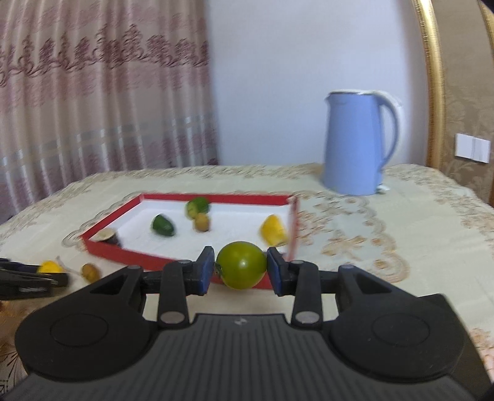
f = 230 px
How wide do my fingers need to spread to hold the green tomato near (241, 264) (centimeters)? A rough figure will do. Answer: 3 centimeters
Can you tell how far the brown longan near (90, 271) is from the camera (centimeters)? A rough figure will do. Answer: 24 centimeters
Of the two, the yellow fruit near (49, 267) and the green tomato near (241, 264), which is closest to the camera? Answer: the green tomato
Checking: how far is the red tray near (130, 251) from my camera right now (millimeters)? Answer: 266 millimeters
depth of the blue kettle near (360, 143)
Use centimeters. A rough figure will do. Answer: 43 centimeters
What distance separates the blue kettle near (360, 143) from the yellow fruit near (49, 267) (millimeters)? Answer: 585 millimeters
